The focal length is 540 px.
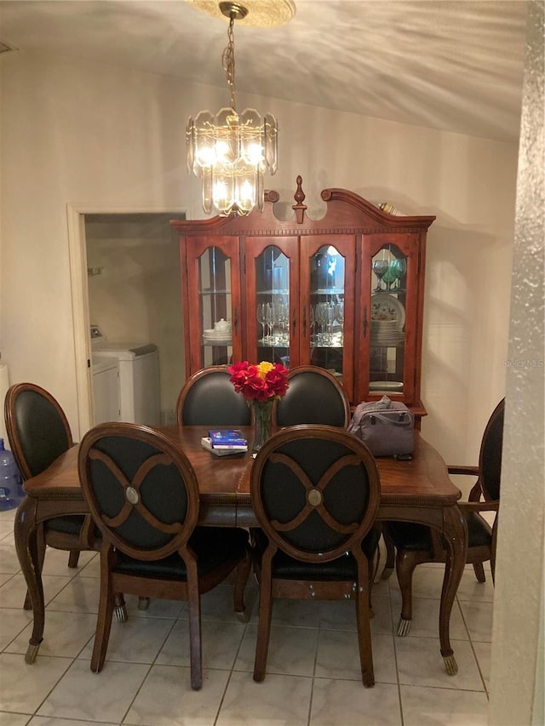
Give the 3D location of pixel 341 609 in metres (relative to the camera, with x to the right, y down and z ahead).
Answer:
(0.30, 1.08, 2.39)

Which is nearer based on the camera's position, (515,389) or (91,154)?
(515,389)

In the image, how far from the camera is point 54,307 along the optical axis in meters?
3.70

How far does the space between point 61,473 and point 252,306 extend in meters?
1.56

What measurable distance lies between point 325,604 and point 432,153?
104 inches

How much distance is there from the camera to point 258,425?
2221 millimetres

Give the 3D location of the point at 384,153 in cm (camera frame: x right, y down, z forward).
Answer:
(69, -130, 337)

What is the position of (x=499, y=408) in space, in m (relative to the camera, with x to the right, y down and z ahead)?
(0.94, 0.19, 2.27)

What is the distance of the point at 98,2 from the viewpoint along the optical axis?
2441 mm

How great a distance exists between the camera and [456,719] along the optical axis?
1.77 metres

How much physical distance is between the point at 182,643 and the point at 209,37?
9.01ft

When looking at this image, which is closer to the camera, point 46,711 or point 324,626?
point 46,711

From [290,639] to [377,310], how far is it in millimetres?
1862

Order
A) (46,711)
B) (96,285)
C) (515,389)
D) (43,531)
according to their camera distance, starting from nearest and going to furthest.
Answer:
(515,389)
(46,711)
(43,531)
(96,285)

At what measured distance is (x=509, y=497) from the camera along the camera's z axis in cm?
73

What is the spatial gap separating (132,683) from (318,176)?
2.87 metres

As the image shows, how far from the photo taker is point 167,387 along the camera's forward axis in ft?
16.0

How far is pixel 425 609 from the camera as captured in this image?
2365 mm

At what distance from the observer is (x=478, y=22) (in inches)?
72.2

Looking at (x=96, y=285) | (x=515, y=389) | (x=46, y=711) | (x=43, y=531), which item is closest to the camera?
(x=515, y=389)

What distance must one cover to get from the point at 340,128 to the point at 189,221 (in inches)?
44.0

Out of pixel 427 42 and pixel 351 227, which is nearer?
pixel 427 42

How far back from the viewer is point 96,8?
2527mm
